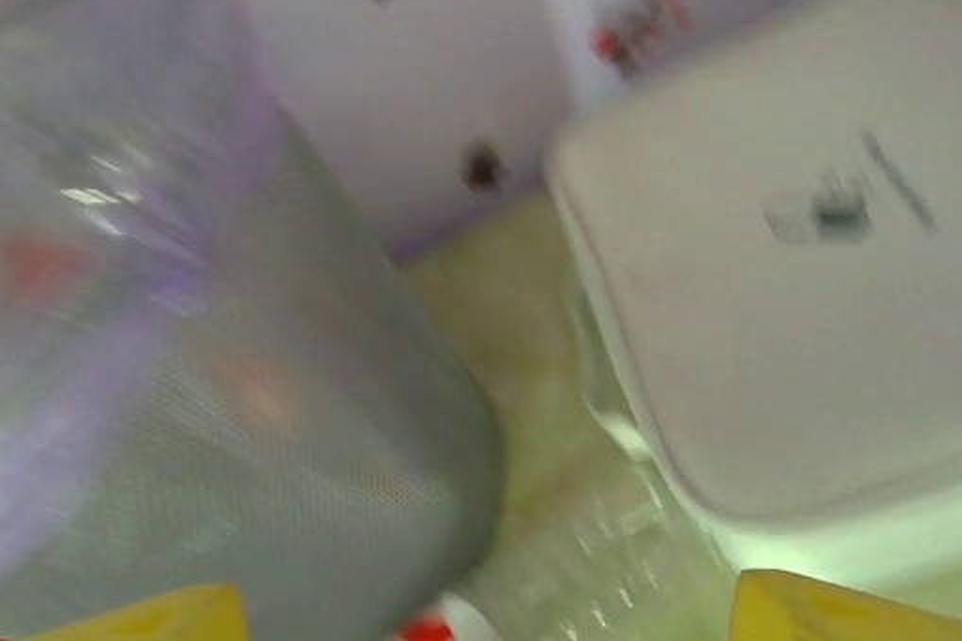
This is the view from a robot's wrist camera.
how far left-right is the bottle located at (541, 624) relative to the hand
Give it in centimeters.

right 3.2 cm

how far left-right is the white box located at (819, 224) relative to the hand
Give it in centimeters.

right 14.7 cm

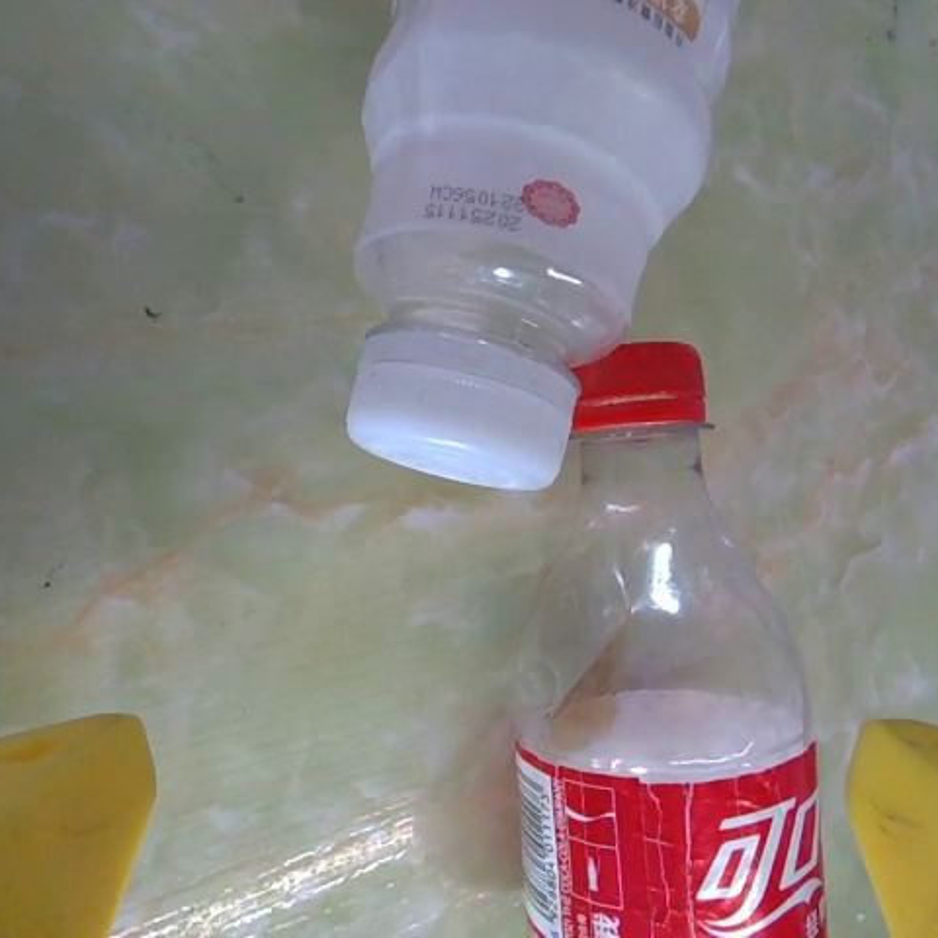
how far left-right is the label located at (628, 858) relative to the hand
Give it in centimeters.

right 2.4 cm

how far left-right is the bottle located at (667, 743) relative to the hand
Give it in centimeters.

right 3.1 cm

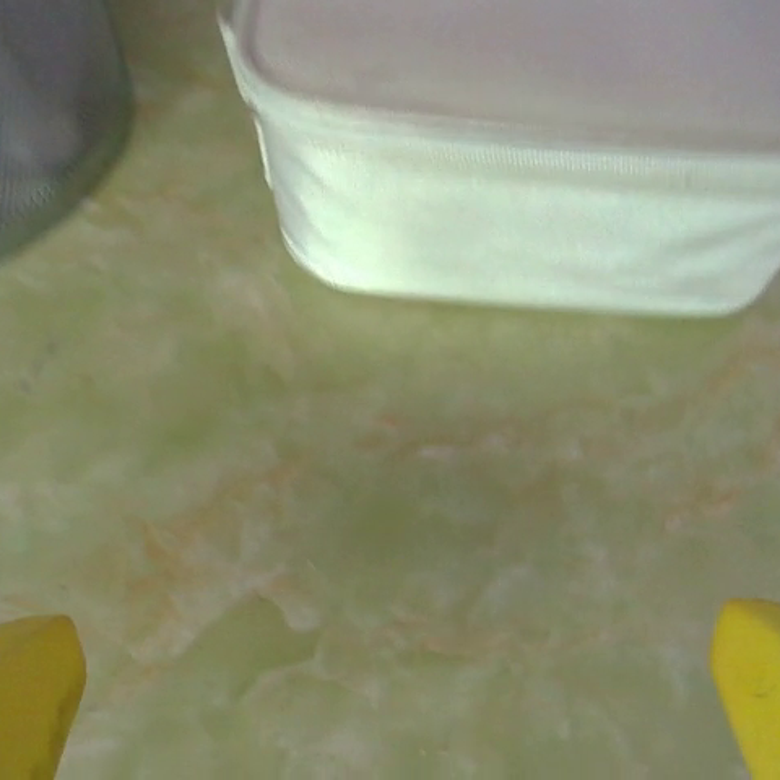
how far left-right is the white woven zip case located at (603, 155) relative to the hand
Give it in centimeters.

right 6.6 cm

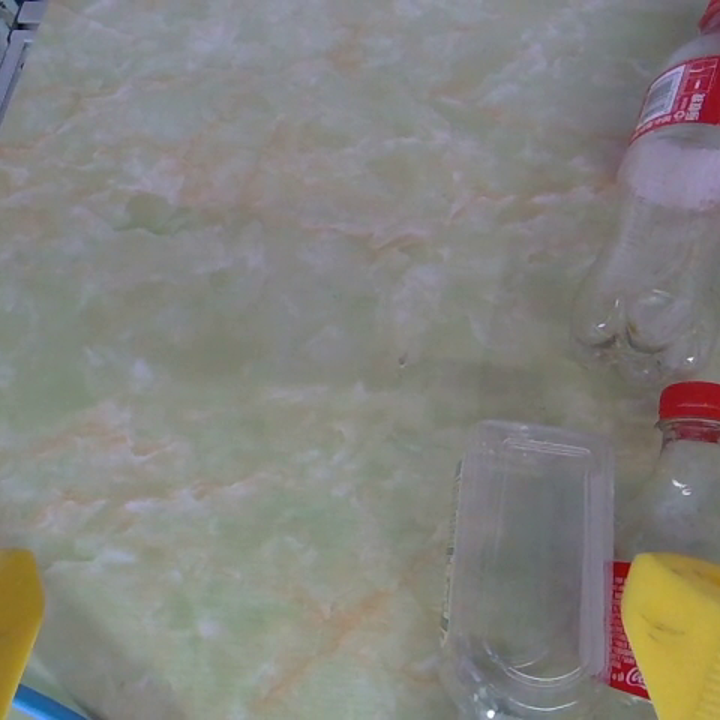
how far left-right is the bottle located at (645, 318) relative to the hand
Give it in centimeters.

right 13.5 cm

